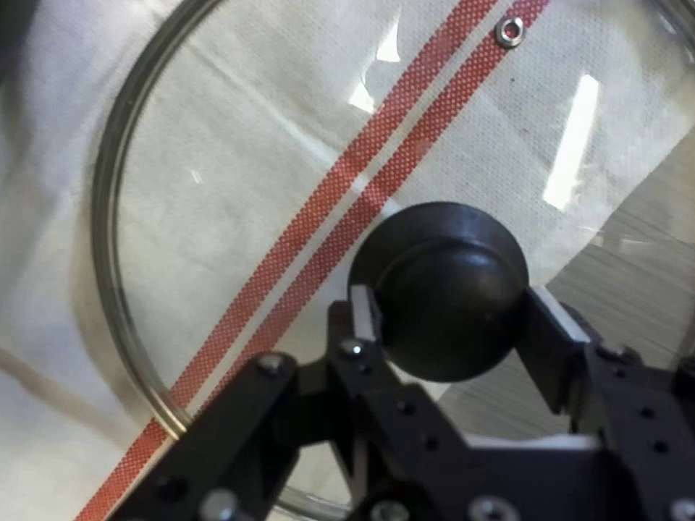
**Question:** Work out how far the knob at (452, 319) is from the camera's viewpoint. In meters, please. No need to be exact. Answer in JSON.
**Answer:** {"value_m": 0.16}

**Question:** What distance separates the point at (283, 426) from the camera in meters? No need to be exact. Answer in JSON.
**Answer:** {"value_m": 0.11}

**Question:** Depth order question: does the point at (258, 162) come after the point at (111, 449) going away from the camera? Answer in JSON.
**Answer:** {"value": false}

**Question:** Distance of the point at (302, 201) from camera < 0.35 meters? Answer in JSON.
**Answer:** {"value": true}

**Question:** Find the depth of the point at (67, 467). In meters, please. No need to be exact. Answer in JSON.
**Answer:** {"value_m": 0.24}

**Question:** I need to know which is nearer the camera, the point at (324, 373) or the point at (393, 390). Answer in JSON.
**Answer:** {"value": "point at (393, 390)"}

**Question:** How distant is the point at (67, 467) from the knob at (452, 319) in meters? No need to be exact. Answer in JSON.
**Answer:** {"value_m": 0.19}

